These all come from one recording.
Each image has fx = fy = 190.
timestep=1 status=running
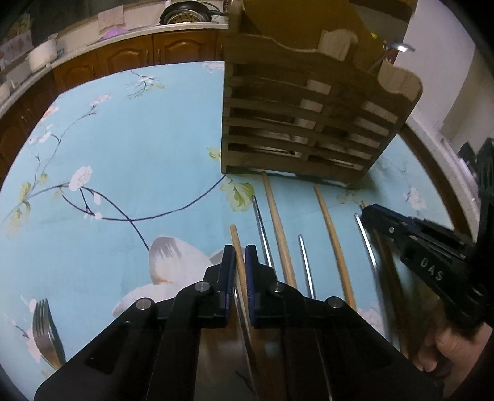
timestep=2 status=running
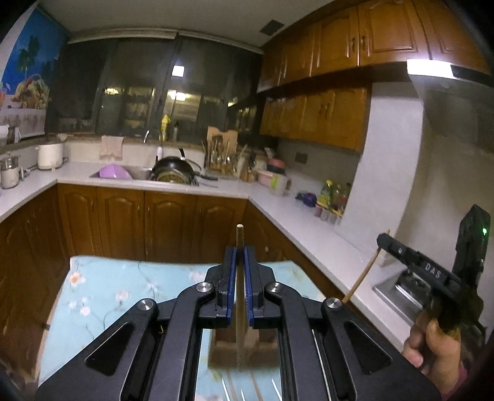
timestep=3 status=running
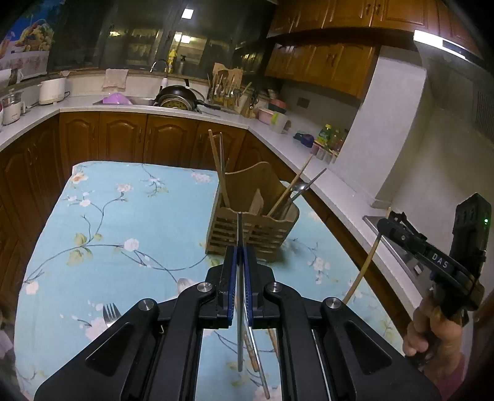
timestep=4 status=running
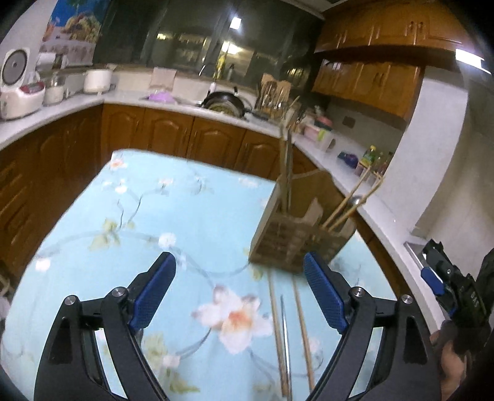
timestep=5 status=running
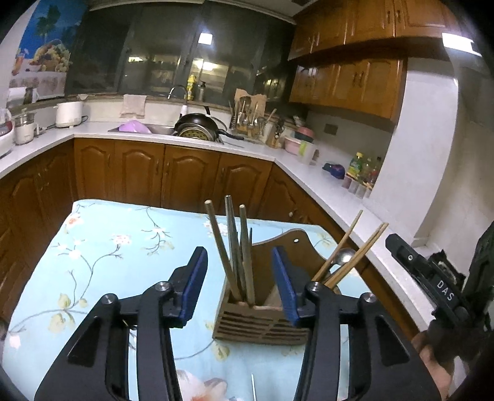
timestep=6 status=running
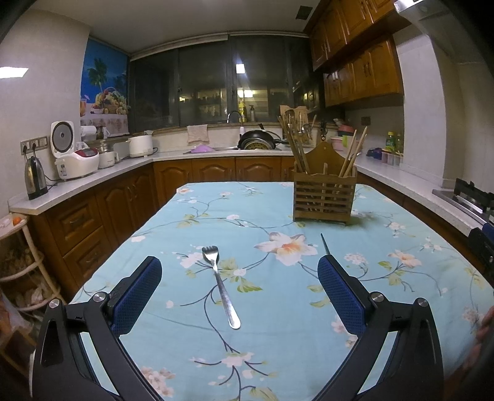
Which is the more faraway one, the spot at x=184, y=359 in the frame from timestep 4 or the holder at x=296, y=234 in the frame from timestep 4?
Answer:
The holder at x=296, y=234 in the frame from timestep 4
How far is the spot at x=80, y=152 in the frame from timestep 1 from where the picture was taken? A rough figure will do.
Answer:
16 centimeters
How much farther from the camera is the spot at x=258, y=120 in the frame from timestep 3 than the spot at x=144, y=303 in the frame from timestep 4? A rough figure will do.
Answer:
165 centimeters
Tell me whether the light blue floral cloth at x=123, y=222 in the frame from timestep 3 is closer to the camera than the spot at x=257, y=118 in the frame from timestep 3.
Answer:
Yes
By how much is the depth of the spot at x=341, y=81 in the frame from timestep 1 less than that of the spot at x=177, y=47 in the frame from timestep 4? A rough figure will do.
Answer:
123 centimeters
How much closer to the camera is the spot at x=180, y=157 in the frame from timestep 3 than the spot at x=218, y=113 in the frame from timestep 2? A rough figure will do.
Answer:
45 centimeters
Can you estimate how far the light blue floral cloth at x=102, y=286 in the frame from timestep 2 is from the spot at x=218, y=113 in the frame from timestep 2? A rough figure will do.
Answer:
177 centimeters
